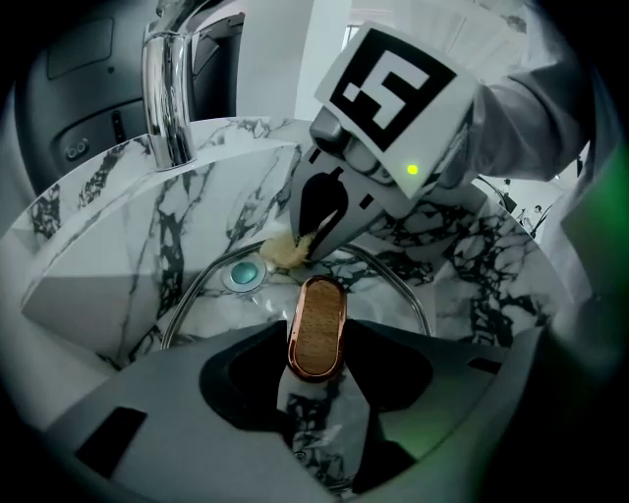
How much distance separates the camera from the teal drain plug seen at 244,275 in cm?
roughly 18.7 centimetres
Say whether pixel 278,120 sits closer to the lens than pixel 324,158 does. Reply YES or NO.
NO
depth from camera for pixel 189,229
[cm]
roughly 13.0 centimetres
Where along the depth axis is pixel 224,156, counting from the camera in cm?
roughly 13.3 centimetres
